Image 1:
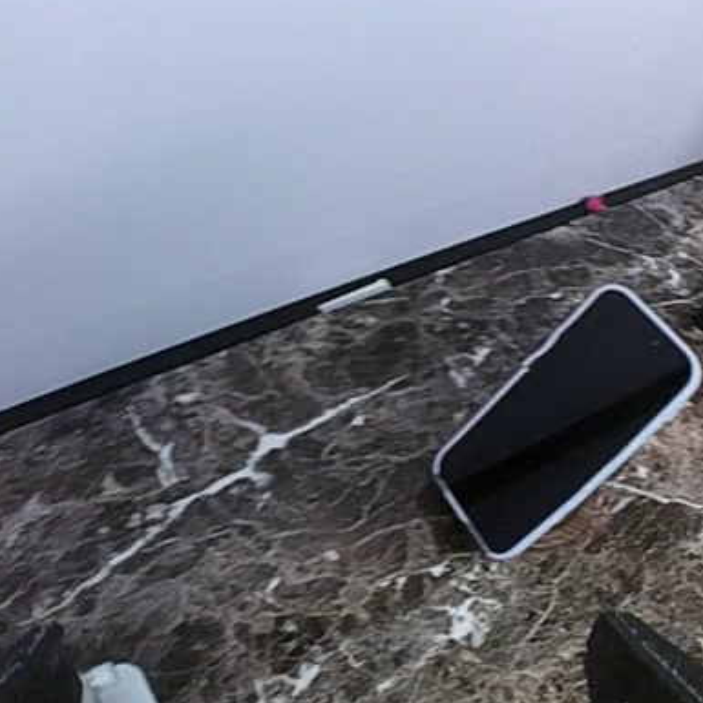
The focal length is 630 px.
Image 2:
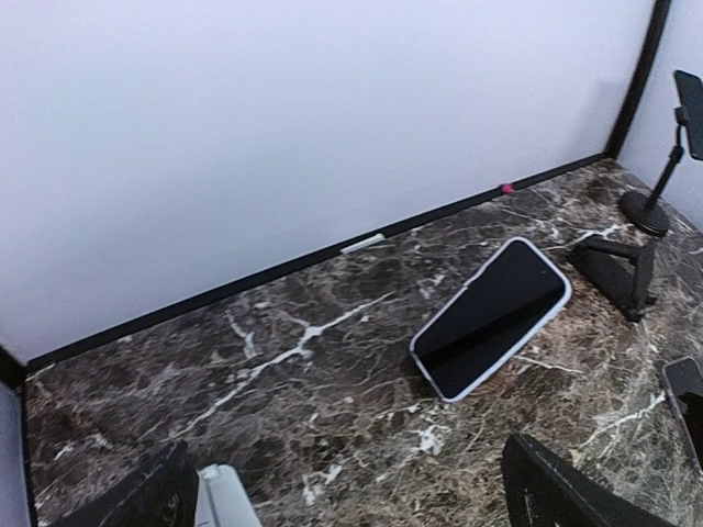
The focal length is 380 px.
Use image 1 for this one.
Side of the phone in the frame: right.
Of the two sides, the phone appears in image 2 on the right.
